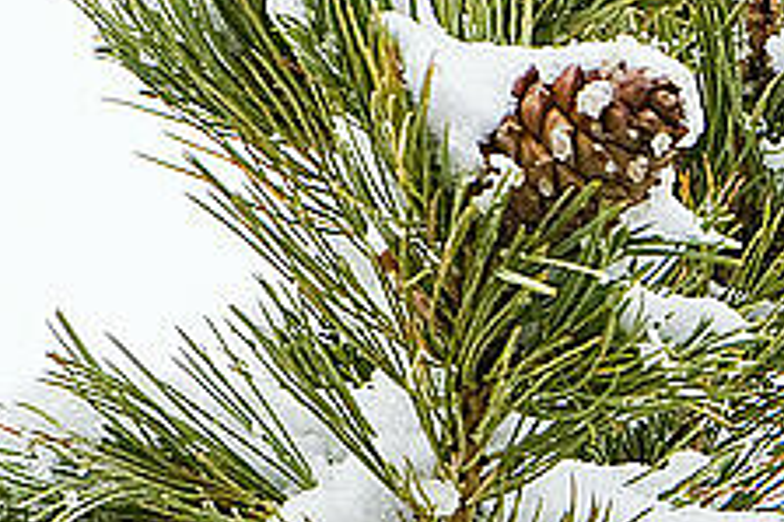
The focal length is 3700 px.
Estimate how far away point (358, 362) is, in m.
1.249
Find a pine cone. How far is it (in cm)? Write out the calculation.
Position in the image: (586, 134)
Opposite edges: (491, 166), (684, 110)
Size in the image = √((684 - 491)² + (166 - 110)²) = 201 px
Physical size ≈ 6.2 cm
Distance from the camera = focal length × physical size / size in the image = 3700 × 6.2 / 201 = 114.1 cm
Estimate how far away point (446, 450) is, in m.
1.212
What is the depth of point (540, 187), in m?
1.153
